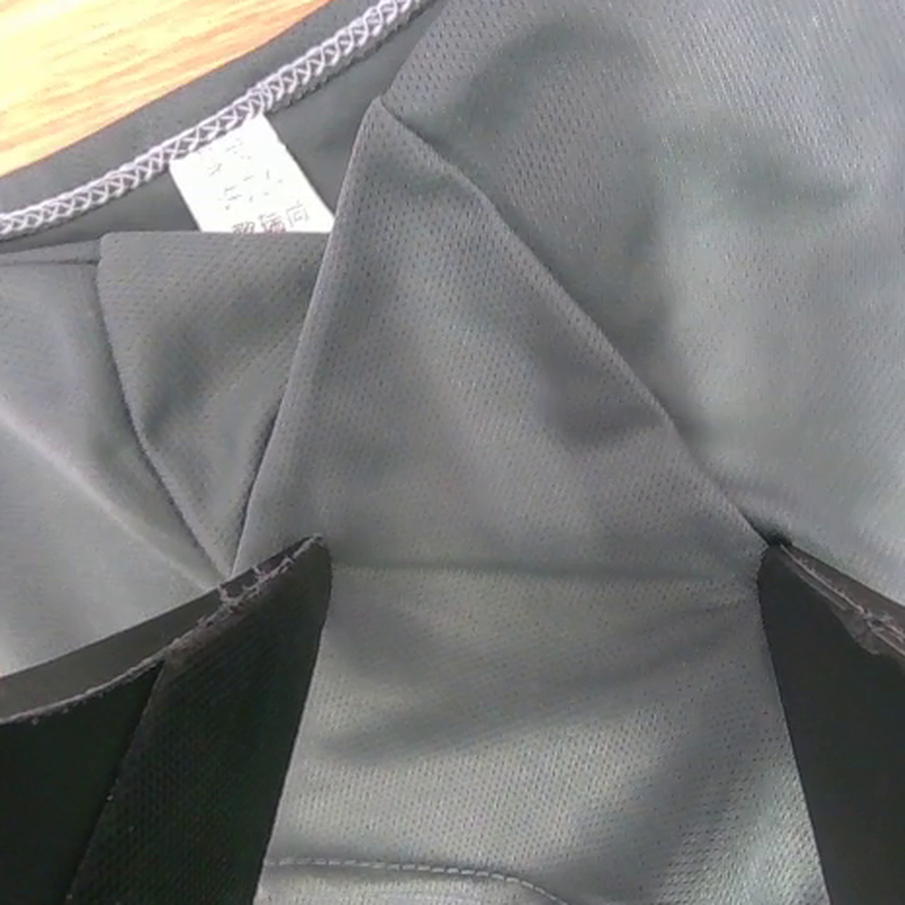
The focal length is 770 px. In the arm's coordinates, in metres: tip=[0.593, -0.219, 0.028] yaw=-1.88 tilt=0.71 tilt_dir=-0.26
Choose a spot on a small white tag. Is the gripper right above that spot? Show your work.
Small white tag: at (244, 185)
Going straight down, the gripper lands at: (551, 555)
Error right in the image ≈ -0.056 m
Error up in the image ≈ 0.069 m
Image right, in the arm's axes = (cos(yaw), sin(yaw)) = (cos(-1.88), sin(-1.88)) = (-0.304, -0.953)
Image up, in the arm's axes = (-sin(yaw), cos(yaw)) = (0.953, -0.304)
Move = error right × image right + error up × image up = -0.056 × (-0.304, -0.953) + 0.069 × (0.953, -0.304) = (0.083, 0.032) m
Goal = tip + move = (0.593, -0.219) + (0.083, 0.032) = (0.676, -0.187) m
Distance to move = √(0.083² + 0.032²) = 0.089 m
Lined up (within 0.02 m)? 0.089 ≥ 0.02, so no
